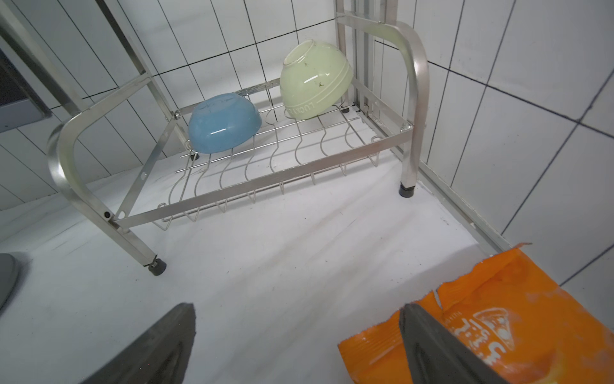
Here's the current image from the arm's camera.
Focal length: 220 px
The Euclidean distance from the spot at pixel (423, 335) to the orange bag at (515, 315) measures 11.6 cm.
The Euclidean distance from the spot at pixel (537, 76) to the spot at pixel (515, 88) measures 1.8 cm.
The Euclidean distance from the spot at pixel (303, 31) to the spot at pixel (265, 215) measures 33.2 cm.
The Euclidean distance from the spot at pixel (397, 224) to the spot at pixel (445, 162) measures 13.8 cm.
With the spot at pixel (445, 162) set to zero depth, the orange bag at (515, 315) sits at -16.2 cm.
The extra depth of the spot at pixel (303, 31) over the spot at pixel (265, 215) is 11.2 cm.
